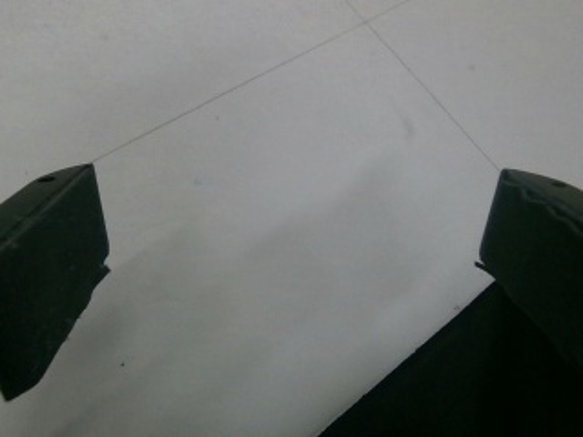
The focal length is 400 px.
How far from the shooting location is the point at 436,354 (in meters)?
0.12

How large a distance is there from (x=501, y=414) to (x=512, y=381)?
11 mm

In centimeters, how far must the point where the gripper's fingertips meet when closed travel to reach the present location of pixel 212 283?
3.4

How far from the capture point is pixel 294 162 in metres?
0.14

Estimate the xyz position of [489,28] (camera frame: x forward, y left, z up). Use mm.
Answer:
(175, -85, 83)

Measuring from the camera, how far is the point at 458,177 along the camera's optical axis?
5.80 inches

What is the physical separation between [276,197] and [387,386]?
66mm

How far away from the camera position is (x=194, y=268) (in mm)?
118

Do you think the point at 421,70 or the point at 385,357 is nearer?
the point at 385,357

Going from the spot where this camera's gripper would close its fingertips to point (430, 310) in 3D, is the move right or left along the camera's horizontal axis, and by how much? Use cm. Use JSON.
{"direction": "right", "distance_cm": 4.6}

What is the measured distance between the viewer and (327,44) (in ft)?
0.51

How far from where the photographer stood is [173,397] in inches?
4.17

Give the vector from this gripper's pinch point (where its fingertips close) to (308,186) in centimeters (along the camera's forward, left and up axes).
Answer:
(2.6, -0.7, 0.6)

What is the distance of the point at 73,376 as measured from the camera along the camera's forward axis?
0.10 metres

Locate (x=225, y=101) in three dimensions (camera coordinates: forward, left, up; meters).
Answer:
(0.138, 0.024, 0.041)

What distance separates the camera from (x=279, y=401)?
0.365 feet

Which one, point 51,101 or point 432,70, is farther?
point 432,70

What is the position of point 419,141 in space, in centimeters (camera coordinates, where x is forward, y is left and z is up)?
(14.9, -4.7, 2.9)

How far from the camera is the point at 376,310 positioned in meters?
0.13

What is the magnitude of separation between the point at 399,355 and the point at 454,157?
75 millimetres

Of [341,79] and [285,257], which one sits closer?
[285,257]

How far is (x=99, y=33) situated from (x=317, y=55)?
80 mm

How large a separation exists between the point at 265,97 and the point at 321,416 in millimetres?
105

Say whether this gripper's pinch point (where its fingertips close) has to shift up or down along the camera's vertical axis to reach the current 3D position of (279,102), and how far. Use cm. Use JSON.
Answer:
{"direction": "up", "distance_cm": 3.7}
